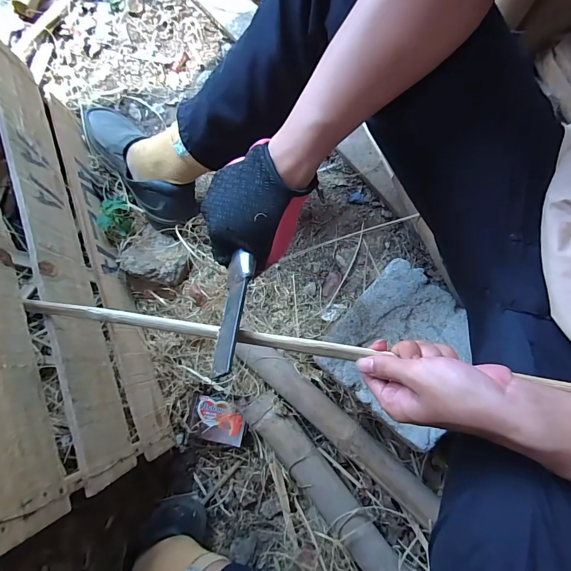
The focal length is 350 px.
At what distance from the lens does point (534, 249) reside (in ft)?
1.04

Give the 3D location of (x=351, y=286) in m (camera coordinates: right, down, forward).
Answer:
(0.118, 0.000, 0.585)

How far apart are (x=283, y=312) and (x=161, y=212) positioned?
254mm

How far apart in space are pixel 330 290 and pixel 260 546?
1.376 feet

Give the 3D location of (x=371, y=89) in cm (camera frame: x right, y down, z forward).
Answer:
(7.5, -16.9, 29.3)

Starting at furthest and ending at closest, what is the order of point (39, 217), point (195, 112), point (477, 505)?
point (195, 112) → point (39, 217) → point (477, 505)

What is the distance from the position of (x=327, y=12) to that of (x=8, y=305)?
0.42 meters

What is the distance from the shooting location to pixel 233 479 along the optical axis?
0.56 metres

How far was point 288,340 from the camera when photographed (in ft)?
1.07

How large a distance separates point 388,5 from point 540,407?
0.32m

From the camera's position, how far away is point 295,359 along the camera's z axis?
552 millimetres

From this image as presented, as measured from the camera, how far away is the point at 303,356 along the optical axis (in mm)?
556

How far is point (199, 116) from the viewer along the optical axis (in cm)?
48.0

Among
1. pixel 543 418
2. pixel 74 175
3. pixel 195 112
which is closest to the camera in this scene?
pixel 543 418

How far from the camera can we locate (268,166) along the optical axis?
0.32 meters

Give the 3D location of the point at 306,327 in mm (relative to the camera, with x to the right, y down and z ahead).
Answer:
(39, 71, 584)

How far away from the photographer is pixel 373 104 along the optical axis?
0.996 ft

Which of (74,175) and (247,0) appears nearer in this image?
(74,175)

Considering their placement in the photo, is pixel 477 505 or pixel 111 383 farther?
pixel 111 383

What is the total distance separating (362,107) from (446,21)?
3.40 inches

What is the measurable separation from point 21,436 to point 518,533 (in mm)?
396

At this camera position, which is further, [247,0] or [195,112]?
[247,0]

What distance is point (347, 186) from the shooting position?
619 millimetres
